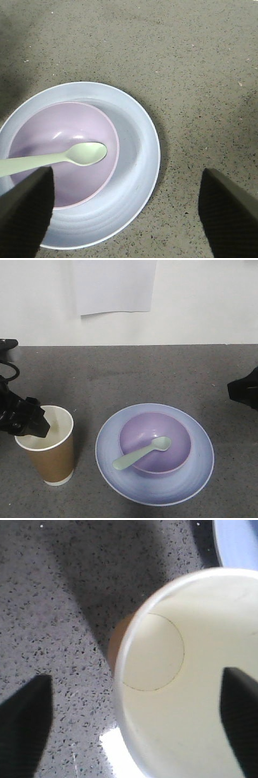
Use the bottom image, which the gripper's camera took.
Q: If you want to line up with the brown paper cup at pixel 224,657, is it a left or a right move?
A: right
